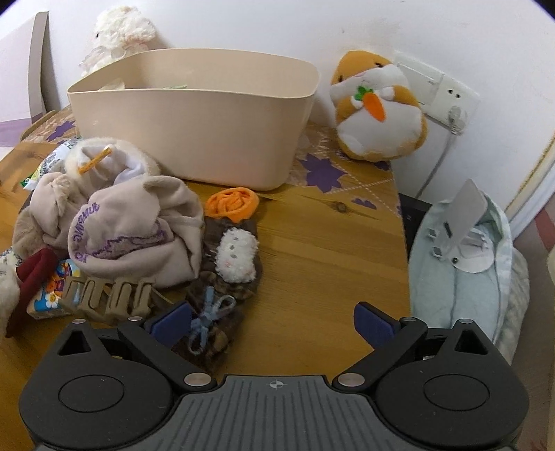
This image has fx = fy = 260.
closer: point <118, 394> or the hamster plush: point <118, 394>
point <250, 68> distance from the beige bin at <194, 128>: 0.195m
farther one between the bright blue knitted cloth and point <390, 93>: bright blue knitted cloth not visible
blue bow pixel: <206, 317>
